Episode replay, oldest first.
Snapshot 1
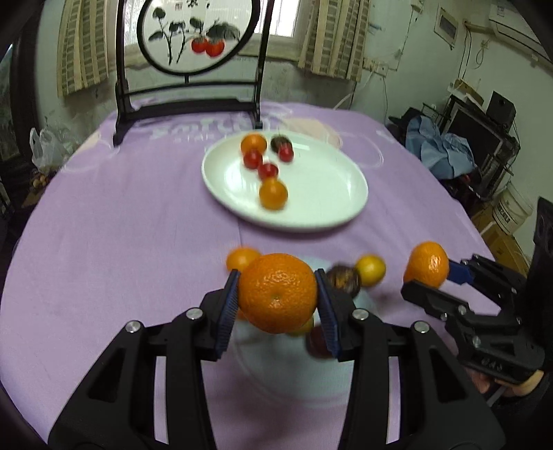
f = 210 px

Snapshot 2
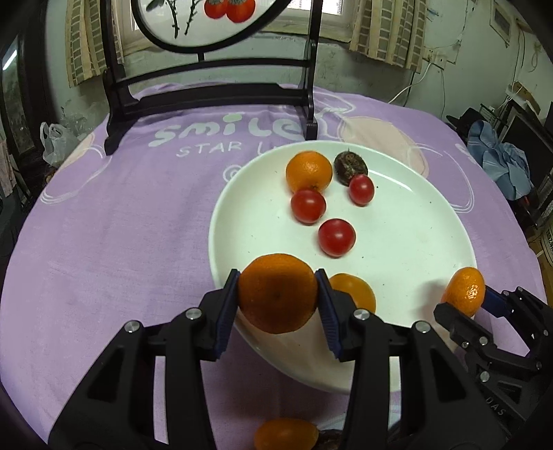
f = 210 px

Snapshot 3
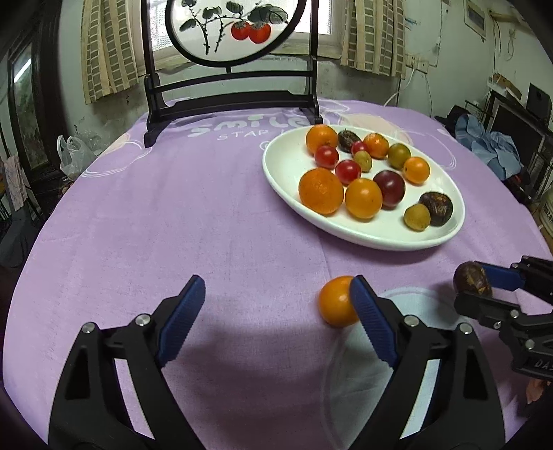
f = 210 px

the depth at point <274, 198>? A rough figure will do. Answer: 22 cm
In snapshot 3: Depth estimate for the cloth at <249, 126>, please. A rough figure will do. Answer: 35 cm
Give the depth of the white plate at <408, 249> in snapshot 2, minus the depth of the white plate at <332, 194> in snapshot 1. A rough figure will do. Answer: -14 cm
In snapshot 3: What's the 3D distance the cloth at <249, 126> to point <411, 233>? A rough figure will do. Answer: 31 cm
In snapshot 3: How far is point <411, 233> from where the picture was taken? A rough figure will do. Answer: 18 cm
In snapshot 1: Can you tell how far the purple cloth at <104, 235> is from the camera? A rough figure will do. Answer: 21 cm
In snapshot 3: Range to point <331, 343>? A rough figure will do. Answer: 12 cm
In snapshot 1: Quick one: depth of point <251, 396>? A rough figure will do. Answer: 13 cm
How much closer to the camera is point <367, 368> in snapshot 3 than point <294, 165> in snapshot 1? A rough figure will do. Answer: 26 cm
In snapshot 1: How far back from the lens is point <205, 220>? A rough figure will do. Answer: 25 cm
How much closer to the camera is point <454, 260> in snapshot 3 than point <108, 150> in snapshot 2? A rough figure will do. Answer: 10 cm
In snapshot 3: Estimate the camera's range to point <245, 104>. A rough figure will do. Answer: 38 cm
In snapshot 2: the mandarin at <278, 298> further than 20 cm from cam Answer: No
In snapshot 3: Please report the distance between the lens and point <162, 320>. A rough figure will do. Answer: 7 cm
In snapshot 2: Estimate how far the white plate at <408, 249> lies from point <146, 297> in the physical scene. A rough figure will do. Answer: 24 cm
